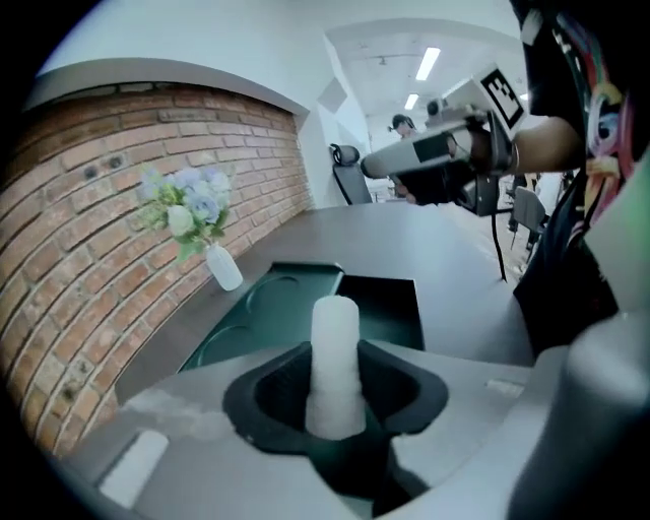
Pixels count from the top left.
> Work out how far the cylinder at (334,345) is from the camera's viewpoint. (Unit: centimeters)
I'd estimate 9.6 centimeters.
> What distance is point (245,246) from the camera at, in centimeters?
The camera is 57.8 centimeters from point (245,246).
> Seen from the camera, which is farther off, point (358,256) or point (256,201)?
Point (256,201), by depth.
